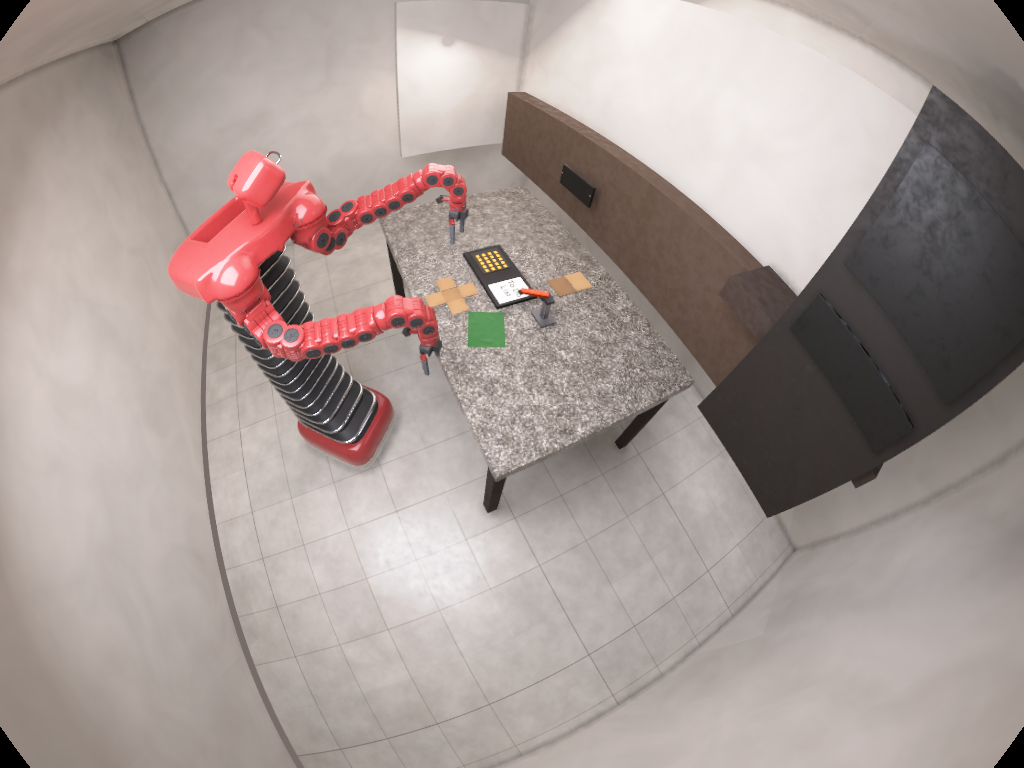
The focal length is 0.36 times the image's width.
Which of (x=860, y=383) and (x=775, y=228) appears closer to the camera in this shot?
(x=860, y=383)

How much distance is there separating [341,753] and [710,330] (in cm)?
289.3

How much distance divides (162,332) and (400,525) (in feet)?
6.883

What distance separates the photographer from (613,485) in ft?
7.031

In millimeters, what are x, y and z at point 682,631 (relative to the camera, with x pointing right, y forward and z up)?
(998, 1677, -1449)

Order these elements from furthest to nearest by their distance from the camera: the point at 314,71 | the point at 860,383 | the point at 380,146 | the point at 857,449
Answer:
the point at 380,146 → the point at 314,71 → the point at 857,449 → the point at 860,383

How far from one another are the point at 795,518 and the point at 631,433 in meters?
1.423

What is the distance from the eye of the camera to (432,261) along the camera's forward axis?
5.835 feet

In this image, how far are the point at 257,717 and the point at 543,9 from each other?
15.340 ft

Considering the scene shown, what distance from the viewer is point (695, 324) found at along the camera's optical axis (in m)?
1.574

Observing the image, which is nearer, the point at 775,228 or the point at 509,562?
the point at 775,228

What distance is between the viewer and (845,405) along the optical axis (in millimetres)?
816

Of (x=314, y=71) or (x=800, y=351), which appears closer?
(x=800, y=351)

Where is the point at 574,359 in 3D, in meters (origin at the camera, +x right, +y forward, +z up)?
(0.262, 1.540, 0.103)

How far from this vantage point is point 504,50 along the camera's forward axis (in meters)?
1.983

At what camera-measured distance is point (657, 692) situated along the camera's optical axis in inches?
53.83

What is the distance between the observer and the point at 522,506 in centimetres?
202.9

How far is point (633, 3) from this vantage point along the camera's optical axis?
1117mm

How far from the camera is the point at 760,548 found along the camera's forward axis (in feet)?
6.435

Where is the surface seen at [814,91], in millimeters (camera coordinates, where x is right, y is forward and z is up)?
(1105, 719, 1069)

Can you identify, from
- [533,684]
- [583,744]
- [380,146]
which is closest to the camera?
[583,744]

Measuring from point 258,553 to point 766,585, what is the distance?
319.3 cm

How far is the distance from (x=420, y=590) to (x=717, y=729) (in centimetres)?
157.1
